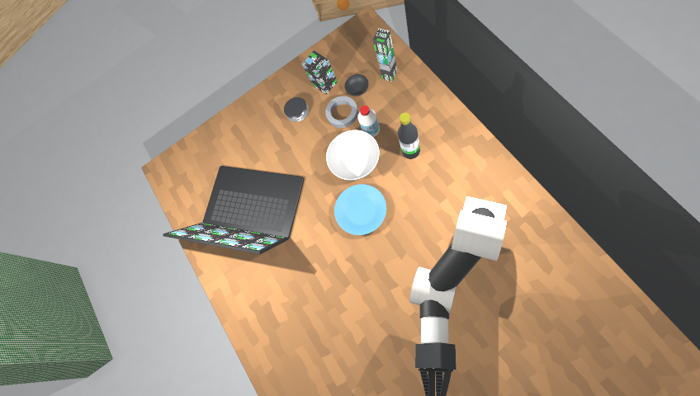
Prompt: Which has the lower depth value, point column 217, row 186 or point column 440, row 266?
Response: point column 440, row 266

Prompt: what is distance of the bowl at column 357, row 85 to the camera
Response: 1.57 m

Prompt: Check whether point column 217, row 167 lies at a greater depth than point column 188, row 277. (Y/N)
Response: N

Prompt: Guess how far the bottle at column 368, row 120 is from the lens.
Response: 1.40 m

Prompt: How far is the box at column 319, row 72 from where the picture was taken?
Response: 1.47 m

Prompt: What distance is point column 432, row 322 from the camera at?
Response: 1.07 m

